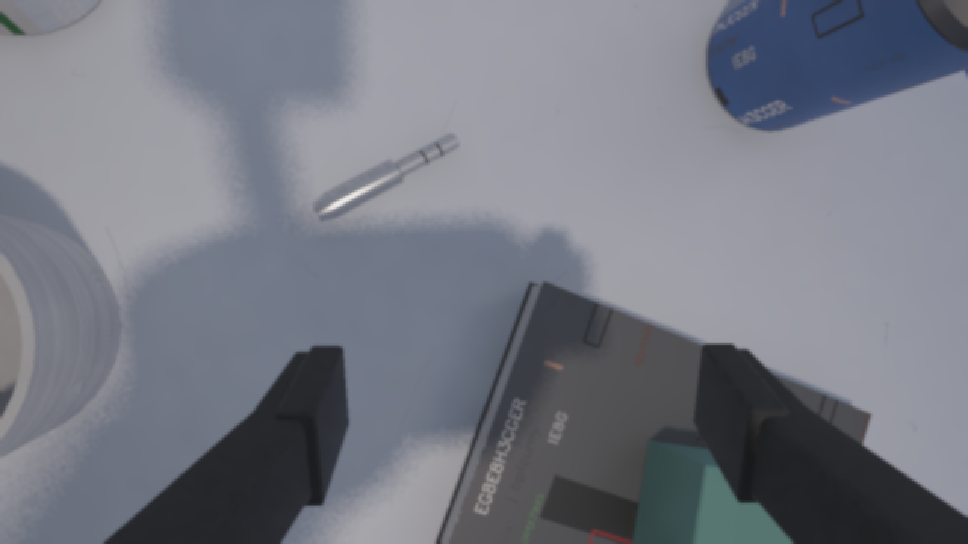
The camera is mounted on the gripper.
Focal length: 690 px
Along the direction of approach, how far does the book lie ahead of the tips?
12.0 centimeters in the pointing direction.

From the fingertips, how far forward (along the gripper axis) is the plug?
14.6 centimeters from the fingertips.

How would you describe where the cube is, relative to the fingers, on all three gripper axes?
Looks like 7.3 centimeters to the right, 9.4 centimeters down and 7.9 centimeters forward.

